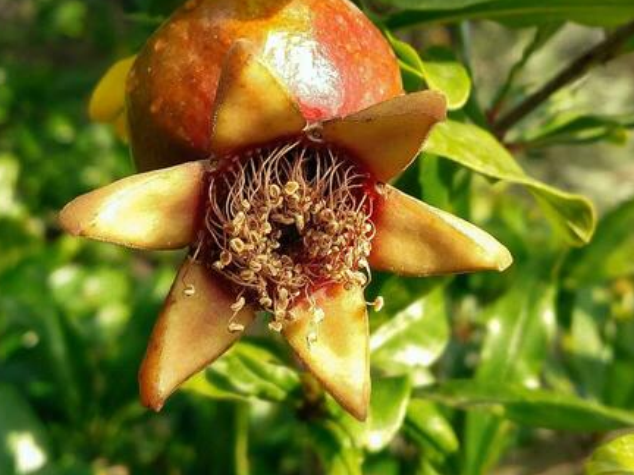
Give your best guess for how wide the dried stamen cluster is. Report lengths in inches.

1.0 inches

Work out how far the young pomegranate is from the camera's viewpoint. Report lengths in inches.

6.9 inches

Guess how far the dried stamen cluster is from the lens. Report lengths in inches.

7.0 inches

